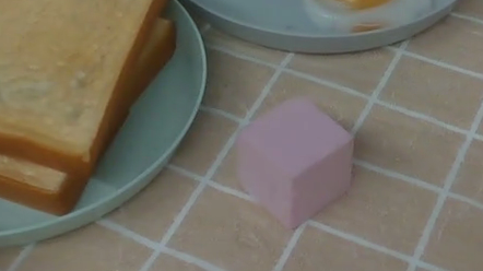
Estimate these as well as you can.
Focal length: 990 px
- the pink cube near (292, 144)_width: 5 centimeters
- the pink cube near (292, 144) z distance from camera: 40 centimeters
